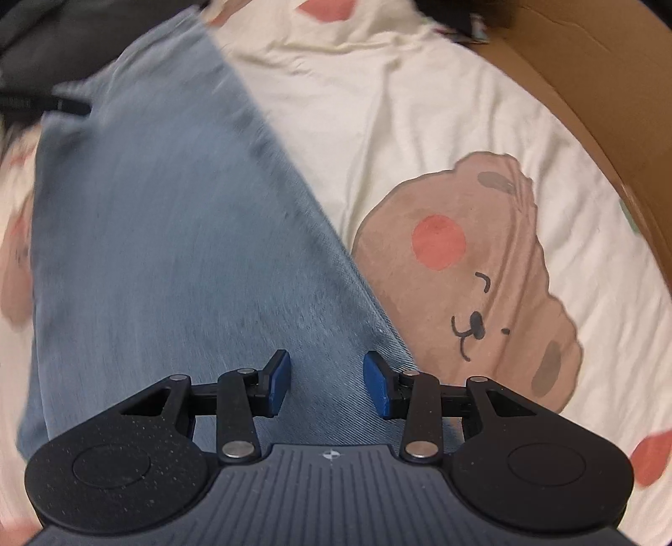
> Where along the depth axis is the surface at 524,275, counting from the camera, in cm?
18.2 cm.
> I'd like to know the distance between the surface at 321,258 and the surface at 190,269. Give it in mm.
81 mm.
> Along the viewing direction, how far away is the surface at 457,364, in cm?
16.9 cm.
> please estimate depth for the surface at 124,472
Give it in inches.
1.6 in.
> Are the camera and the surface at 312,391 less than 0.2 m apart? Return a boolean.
True
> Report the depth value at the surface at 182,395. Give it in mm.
77 mm.
